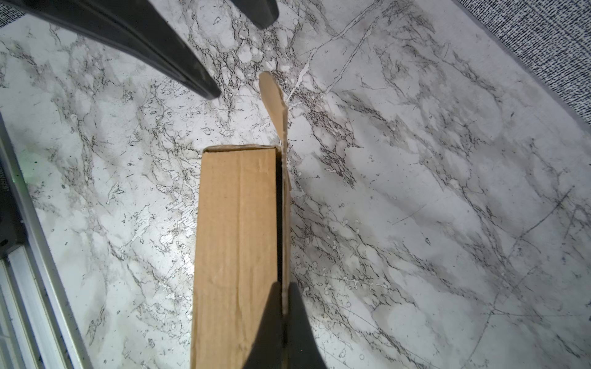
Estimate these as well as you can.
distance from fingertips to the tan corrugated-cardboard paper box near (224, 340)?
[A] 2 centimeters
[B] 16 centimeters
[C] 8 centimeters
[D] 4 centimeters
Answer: D
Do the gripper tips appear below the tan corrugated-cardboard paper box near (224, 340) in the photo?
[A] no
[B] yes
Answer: A
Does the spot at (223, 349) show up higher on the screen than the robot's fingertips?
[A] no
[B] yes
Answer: A
